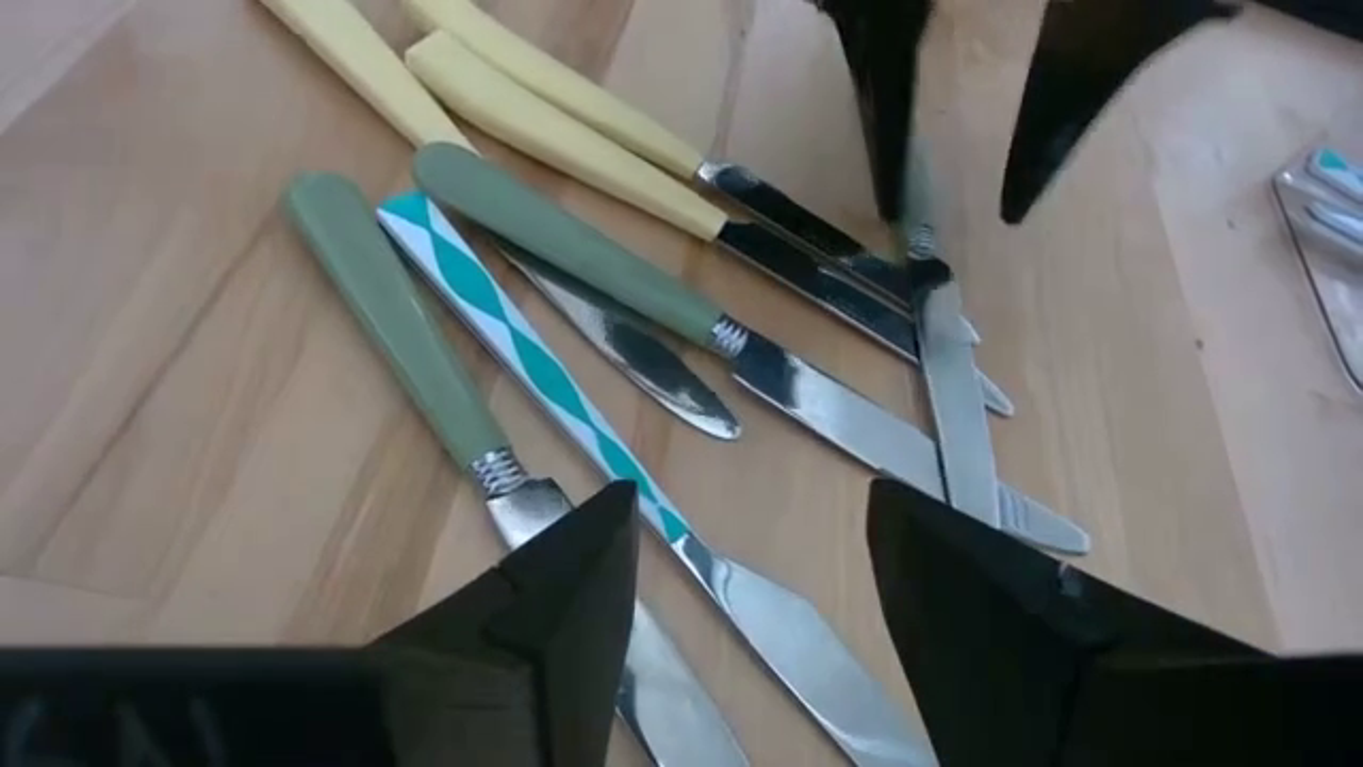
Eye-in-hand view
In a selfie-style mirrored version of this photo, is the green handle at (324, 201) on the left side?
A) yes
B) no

B)

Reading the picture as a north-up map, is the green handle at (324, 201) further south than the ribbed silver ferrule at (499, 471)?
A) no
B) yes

A)

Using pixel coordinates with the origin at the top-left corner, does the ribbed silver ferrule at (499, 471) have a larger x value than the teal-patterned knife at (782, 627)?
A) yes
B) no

B)

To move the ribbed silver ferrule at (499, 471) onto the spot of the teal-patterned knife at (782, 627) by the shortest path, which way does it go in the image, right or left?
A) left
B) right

B)

